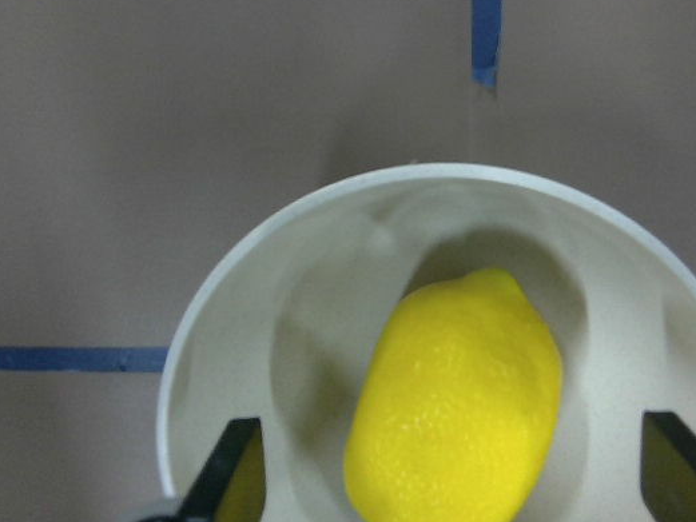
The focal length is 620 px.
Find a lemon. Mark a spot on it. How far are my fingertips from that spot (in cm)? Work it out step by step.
Where the fingertips would meet: at (447, 427), depth ≈ 16.0 cm
Lemon: at (454, 423), depth ≈ 16.6 cm
Forward = object depth − fingertip depth = 16.6 − 16.0 = 0.6 cm
Right of the fingertips ≈ 0.2 cm
Down from the fingertips ≈ 0.1 cm
Total distance = √(forward² + right² + down²) = √(0.6² + 0.2² + 0.1²) = 0.6 cm
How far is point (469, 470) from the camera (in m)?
0.166
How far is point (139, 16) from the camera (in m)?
0.217
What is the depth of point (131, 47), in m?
0.219
